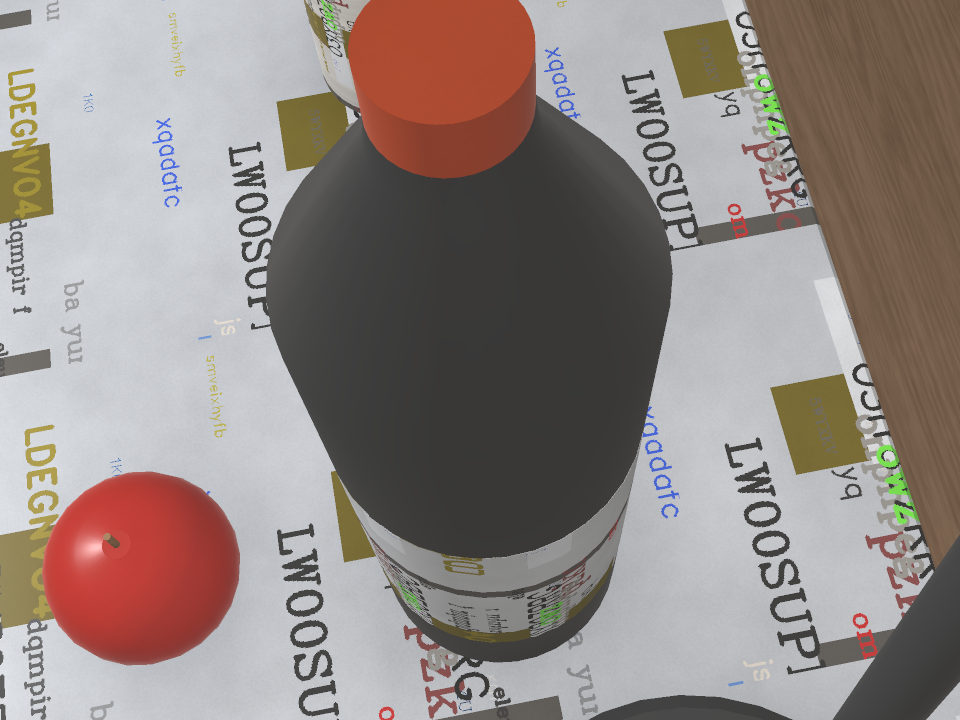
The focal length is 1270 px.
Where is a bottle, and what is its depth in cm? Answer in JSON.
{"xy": [474, 326], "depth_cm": 23.6}
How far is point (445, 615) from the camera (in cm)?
40.8
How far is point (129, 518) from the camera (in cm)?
43.5
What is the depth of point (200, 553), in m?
0.438
